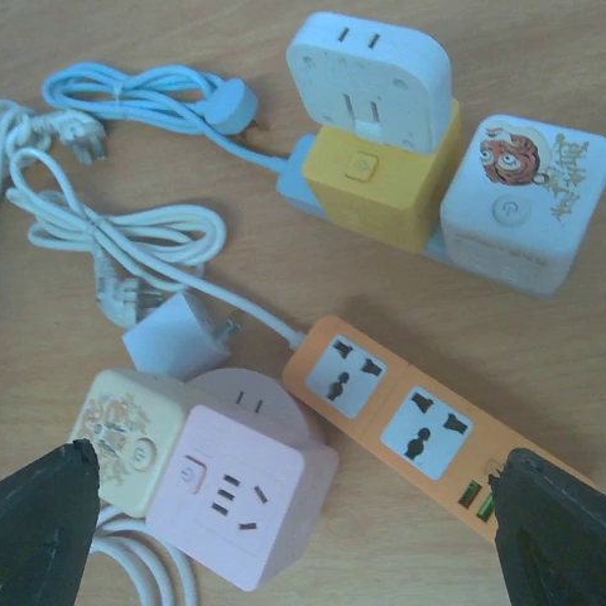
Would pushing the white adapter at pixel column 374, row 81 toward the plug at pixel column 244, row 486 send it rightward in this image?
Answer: No
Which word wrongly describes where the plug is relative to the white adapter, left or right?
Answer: Right
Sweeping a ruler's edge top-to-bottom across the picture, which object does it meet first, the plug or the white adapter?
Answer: The white adapter
